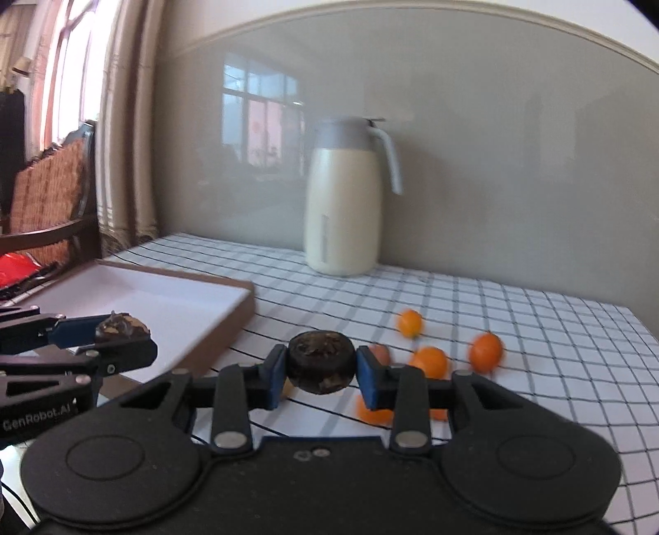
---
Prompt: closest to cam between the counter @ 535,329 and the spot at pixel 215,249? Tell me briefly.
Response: The counter @ 535,329, I think.

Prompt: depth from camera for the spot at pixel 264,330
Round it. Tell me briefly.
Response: It's about 37 cm away.

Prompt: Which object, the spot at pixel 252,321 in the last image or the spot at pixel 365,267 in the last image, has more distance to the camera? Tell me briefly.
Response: That's the spot at pixel 365,267 in the last image.

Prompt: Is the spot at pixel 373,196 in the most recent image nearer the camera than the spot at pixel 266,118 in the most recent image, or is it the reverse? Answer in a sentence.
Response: The spot at pixel 373,196 in the most recent image is closer.

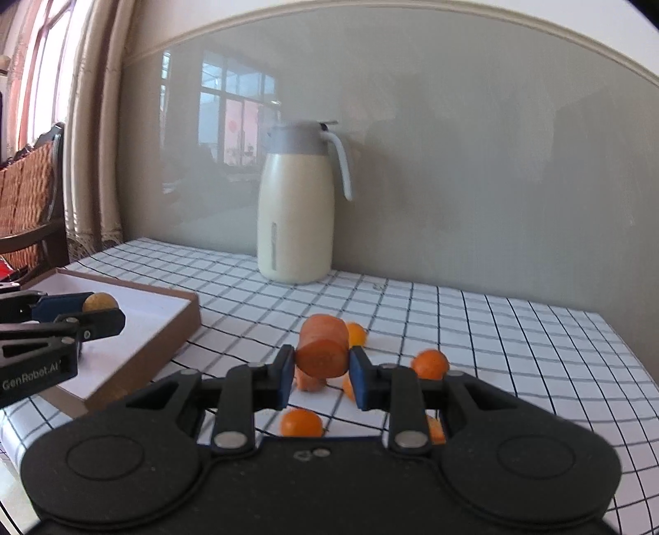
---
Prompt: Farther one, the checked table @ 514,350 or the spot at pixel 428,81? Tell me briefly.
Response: That's the spot at pixel 428,81.

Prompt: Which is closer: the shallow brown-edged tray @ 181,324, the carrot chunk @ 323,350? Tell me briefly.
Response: Should be the carrot chunk.

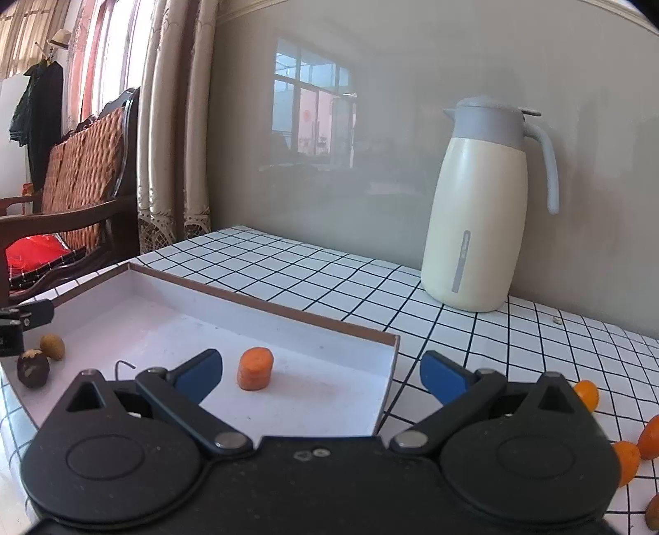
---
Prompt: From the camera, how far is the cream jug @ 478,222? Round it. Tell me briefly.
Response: 33 cm, roughly.

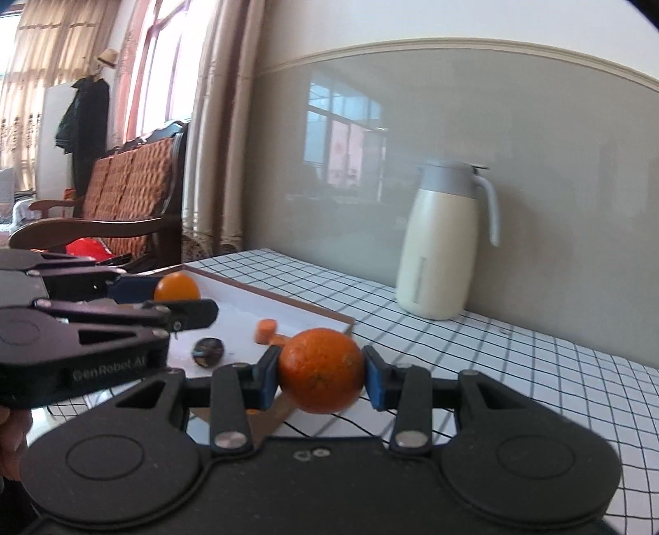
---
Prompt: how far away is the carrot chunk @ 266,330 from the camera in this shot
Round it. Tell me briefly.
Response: Roughly 38 cm.

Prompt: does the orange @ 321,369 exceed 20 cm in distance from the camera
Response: No

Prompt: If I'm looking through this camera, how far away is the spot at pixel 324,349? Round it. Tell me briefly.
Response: Roughly 12 cm from the viewpoint.

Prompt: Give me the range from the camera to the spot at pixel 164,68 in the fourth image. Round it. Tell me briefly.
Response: About 136 cm from the camera.

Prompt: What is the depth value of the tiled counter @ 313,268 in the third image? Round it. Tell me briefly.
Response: Approximately 48 cm.

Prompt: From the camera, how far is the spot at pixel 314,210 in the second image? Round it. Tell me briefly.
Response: Close to 48 cm.

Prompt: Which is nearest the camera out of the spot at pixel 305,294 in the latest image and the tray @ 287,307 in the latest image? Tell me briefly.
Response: Closer: the tray @ 287,307 in the latest image

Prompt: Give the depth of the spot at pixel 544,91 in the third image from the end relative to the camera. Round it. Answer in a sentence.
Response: The spot at pixel 544,91 in the third image from the end sits about 37 cm away.

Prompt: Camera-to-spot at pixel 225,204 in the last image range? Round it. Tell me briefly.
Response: 83 cm from the camera.

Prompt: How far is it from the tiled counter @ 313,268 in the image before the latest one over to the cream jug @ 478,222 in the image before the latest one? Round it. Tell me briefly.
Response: It's about 25 cm.

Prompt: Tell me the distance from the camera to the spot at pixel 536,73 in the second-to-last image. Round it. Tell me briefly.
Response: I'd say 30 cm.

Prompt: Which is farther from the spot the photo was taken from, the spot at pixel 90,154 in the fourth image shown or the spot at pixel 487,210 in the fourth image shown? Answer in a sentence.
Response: The spot at pixel 90,154 in the fourth image shown is the farther one.

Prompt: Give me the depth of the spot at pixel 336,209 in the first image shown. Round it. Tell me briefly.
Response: 49 cm or so.

